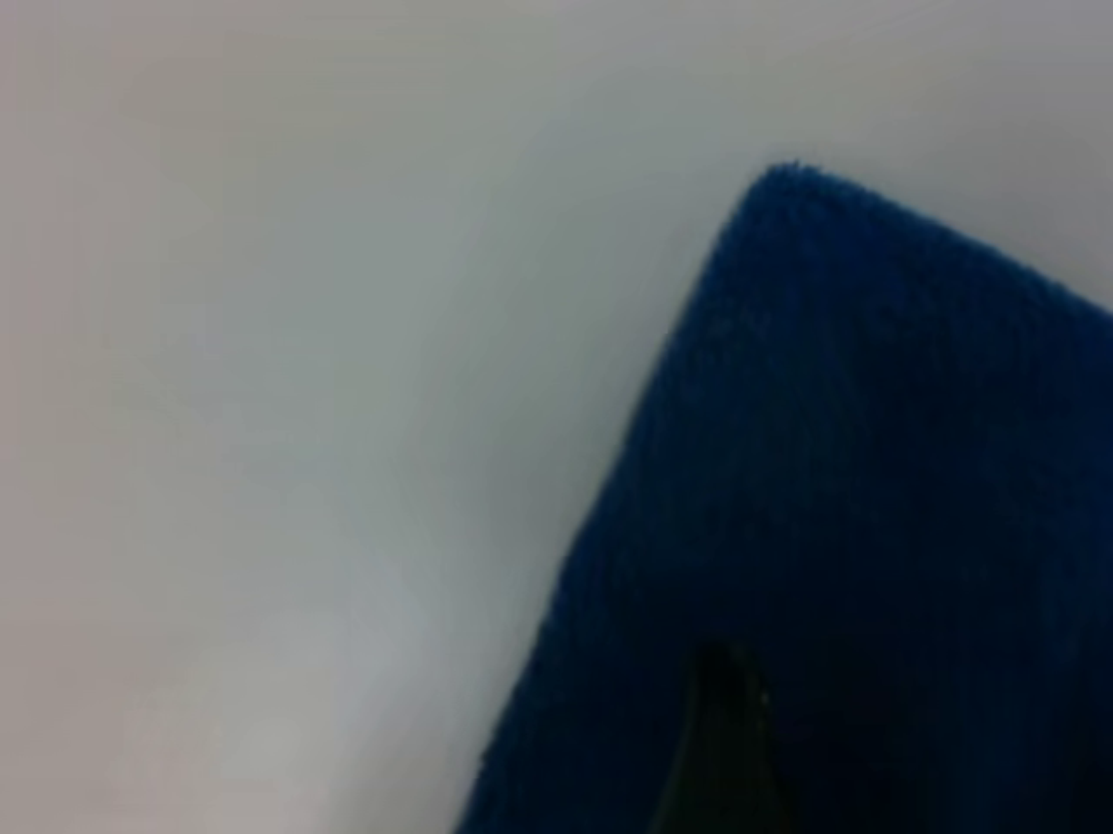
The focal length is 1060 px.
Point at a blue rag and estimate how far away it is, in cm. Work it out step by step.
Position in the image: (859, 487)
Edges: (786, 165), (786, 787)
Apparent size = 787 − 165 = 622 px
Physical size ≈ 8.6 cm
Distance from the camera = focal length × physical size ÷ apparent size = 1060 × 8.6 ÷ 622 = 14.7 cm
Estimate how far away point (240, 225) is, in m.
0.142
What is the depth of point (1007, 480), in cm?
14.6
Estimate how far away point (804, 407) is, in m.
0.146
